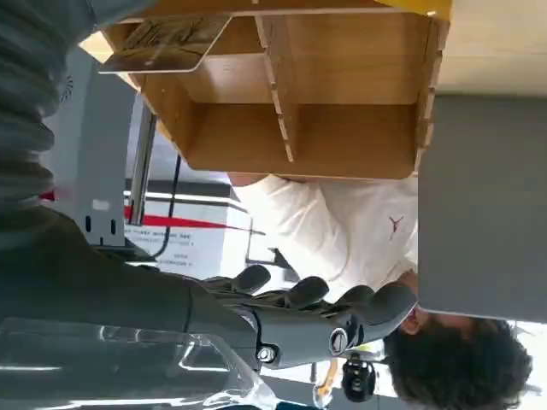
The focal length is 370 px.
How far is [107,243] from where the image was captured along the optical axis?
1.151 m

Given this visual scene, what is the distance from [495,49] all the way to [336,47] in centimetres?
19.3

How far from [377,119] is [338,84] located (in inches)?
1.61

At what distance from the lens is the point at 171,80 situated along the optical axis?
11.52 inches

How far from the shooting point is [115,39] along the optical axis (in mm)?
227

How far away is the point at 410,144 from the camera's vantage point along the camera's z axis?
0.280m

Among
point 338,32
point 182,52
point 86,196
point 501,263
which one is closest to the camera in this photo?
point 182,52

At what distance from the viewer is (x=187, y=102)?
317 mm

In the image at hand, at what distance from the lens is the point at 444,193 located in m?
0.371

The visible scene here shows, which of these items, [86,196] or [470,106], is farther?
[86,196]

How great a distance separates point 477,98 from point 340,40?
247 mm

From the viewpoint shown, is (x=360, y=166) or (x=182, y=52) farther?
(x=360, y=166)

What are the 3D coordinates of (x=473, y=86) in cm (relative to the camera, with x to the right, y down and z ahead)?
(22.1, -13.1, 39.4)

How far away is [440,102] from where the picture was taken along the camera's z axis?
41.2cm

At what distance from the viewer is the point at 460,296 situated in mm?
335

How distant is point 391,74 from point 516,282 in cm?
23.3

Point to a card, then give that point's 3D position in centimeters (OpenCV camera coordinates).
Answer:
[167, 43], at (-5.3, -8.2, 19.0)

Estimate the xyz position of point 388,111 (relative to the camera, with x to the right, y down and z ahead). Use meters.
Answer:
(0.092, -0.075, 0.289)
